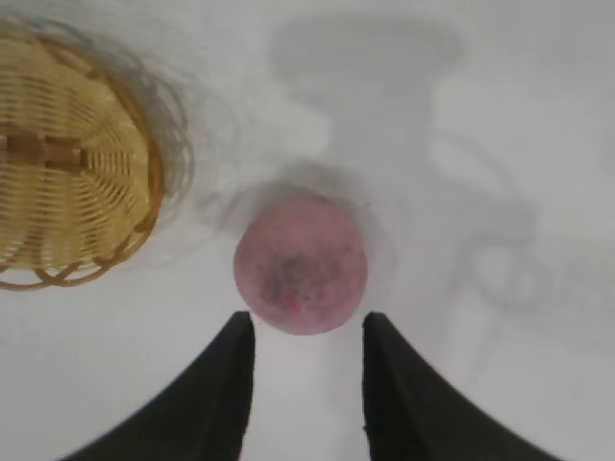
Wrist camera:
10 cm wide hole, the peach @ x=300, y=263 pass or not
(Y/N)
Y
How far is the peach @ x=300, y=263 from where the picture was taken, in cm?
20.7 cm
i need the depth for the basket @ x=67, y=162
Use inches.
9.4 in
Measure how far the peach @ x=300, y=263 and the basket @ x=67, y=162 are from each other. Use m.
0.125 m
